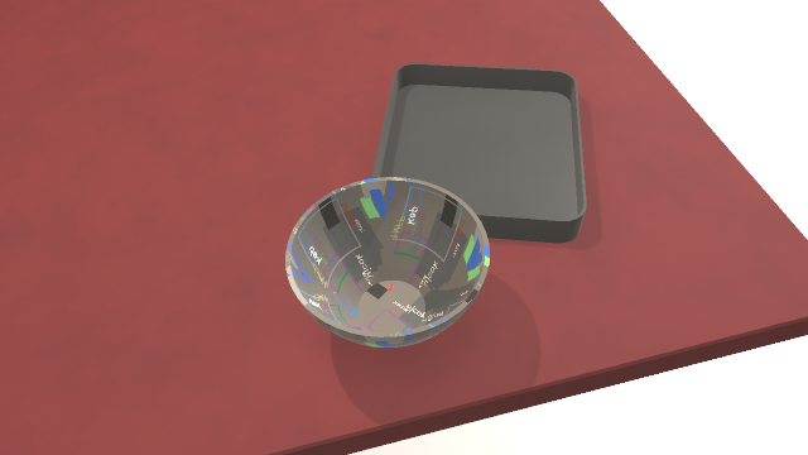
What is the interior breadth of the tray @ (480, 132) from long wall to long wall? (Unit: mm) 172
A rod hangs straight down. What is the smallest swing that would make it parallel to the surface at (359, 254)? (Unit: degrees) 36
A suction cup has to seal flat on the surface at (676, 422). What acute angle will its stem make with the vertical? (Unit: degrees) 0
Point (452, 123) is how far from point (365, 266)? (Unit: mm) 197
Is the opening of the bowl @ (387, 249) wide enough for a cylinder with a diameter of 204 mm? No.
